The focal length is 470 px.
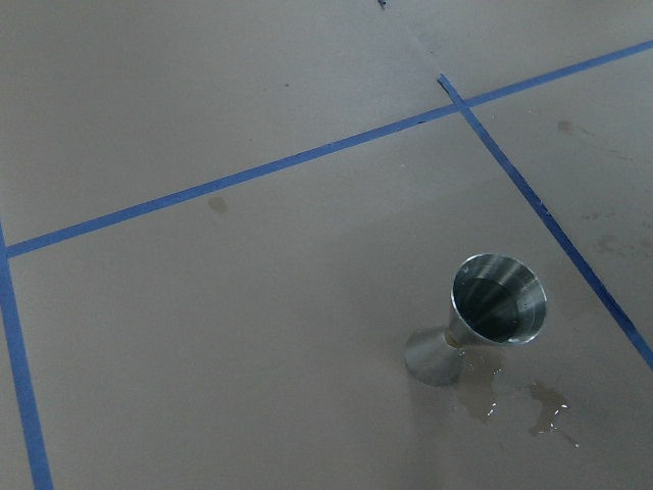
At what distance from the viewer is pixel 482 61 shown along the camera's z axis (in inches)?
18.75

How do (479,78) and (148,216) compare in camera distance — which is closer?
(148,216)

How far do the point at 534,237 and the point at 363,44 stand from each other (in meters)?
0.25

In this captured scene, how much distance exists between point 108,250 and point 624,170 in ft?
1.45

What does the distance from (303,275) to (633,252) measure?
271mm

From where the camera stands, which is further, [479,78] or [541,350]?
[479,78]

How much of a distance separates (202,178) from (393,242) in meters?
0.16

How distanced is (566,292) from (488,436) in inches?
5.15

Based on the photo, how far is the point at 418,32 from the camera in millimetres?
489

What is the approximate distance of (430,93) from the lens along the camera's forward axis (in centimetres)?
45.1

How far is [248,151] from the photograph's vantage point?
404 millimetres

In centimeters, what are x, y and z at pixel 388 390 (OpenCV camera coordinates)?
(4.1, 9.7, 32.2)

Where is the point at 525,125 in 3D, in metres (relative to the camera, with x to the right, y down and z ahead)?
(0.185, -0.114, 0.442)

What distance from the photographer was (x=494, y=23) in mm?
505

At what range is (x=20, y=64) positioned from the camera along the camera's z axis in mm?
427

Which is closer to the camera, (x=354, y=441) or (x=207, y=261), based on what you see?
(x=354, y=441)

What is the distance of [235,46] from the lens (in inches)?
18.08

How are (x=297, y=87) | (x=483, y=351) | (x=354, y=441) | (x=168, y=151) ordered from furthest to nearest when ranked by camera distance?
(x=297, y=87), (x=168, y=151), (x=483, y=351), (x=354, y=441)

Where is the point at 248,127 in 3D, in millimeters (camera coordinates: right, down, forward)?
(-69, -106, 416)

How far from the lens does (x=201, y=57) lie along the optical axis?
44.9 cm

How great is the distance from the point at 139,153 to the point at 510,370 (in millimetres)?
335

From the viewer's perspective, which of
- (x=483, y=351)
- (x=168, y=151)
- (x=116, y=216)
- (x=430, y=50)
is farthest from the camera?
(x=430, y=50)

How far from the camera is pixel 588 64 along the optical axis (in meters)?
0.49
